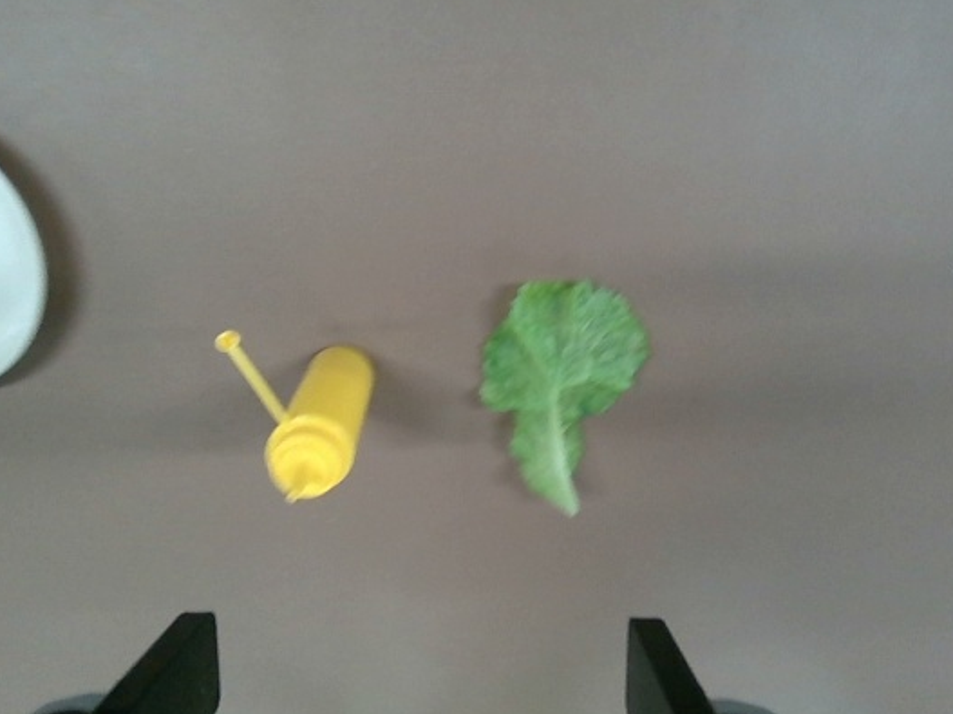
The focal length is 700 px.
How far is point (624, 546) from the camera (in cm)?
58.3
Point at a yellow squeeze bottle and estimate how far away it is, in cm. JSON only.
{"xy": [311, 447], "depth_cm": 37.7}
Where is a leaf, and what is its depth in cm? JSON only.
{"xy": [568, 347], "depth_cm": 50.2}
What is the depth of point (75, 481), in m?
0.542
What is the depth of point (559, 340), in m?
0.500
